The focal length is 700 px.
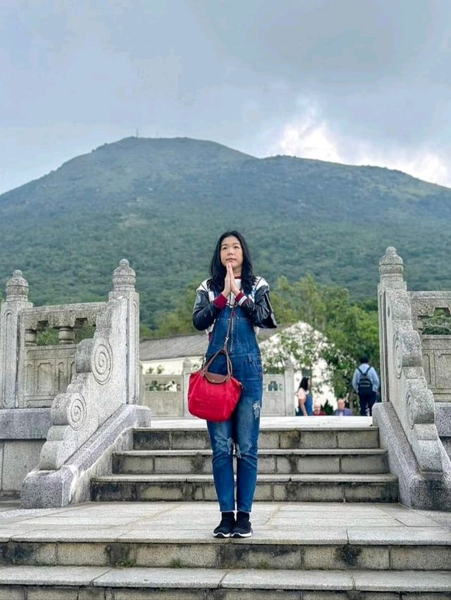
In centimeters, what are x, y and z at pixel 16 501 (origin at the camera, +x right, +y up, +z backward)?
(-224, -216, -751)

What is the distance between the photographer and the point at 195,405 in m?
4.37

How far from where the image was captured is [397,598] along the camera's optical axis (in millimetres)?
3734

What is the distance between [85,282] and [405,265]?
2920cm

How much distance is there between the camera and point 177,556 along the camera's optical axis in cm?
426

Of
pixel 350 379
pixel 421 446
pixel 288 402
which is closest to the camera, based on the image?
pixel 421 446

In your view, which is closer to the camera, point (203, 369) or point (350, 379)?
point (203, 369)

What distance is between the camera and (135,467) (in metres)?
7.21

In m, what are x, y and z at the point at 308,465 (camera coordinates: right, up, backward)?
(0.81, -1.62, -6.87)

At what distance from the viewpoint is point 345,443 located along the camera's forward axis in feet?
24.1

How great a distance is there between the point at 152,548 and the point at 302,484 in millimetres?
2372

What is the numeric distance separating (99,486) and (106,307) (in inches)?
81.8

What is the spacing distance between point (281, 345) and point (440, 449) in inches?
1171

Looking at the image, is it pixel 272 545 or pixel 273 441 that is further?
pixel 273 441

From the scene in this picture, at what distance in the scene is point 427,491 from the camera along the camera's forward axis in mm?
5758

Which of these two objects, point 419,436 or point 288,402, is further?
point 288,402

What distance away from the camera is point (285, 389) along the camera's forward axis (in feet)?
83.4

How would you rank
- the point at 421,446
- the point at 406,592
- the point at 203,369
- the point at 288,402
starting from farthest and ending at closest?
1. the point at 288,402
2. the point at 421,446
3. the point at 203,369
4. the point at 406,592

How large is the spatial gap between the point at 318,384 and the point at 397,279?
2878cm

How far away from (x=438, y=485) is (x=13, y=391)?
5033 mm

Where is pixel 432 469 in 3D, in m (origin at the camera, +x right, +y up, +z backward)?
(1.73, -1.42, -5.85)

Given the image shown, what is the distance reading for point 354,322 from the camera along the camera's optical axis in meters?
37.0

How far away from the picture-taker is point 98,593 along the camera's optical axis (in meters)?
3.92
